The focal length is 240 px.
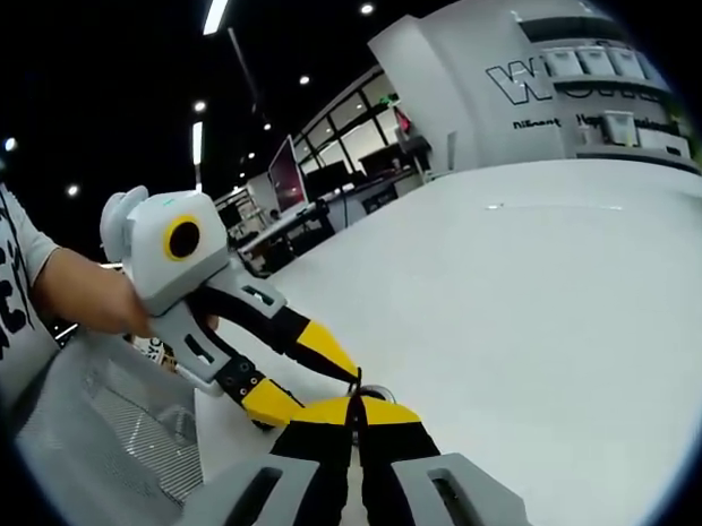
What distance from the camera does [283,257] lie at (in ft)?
10.228

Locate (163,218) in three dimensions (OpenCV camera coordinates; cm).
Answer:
(-10.5, -2.7, 10.3)

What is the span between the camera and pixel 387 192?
7.034 feet

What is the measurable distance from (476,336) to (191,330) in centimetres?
20.4

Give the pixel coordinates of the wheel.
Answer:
(378, 394)

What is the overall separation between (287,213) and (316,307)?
636 millimetres

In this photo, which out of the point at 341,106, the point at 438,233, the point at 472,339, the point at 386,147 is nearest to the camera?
the point at 472,339

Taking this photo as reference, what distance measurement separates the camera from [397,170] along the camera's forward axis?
2.351m

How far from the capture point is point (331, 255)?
1.784ft

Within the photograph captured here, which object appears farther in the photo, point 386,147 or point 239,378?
point 386,147

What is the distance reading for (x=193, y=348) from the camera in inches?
4.58

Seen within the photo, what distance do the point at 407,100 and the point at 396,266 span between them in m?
2.460

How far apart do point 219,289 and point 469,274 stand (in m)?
0.243

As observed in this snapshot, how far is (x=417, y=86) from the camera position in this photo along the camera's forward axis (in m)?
1.841

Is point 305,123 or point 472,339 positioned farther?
point 305,123

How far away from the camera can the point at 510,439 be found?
0.080 m

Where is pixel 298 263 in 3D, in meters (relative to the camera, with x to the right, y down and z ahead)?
(-0.139, -0.001, 0.620)

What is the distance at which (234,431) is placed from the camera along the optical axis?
16.2 centimetres
